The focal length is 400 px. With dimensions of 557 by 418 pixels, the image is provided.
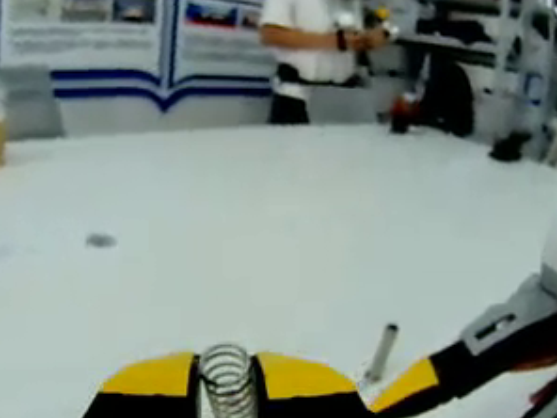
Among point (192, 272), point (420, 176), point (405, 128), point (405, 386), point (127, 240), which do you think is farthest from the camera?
point (405, 128)

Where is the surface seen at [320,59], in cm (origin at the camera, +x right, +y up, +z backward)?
(19.1, 62.0, -158.9)

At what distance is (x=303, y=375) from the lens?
93 millimetres

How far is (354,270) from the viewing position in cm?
50.7

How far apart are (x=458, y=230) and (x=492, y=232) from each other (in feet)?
0.268

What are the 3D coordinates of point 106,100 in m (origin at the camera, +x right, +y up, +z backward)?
(-0.945, 0.593, -2.000)

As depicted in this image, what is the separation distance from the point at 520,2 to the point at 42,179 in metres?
3.374

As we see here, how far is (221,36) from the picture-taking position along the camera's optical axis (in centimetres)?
230.1

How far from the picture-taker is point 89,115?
6.459 feet

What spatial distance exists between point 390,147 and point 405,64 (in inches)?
72.06

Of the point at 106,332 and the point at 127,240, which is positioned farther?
the point at 127,240

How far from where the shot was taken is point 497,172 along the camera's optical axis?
114.0 cm

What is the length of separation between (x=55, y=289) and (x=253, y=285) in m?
0.218

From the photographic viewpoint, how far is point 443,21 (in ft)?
6.800

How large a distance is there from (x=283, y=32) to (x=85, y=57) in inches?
43.34

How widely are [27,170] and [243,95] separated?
6.690 feet

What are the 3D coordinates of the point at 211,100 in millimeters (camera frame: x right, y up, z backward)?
(-416, 684, -2433)

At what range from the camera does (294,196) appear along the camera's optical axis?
73.0cm

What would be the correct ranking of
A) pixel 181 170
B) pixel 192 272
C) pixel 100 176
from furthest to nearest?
pixel 181 170 → pixel 100 176 → pixel 192 272

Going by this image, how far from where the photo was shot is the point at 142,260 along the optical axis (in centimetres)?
45.6

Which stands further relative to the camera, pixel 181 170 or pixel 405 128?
pixel 405 128

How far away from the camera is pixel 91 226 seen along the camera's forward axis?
1.672ft

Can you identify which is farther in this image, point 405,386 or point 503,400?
point 503,400
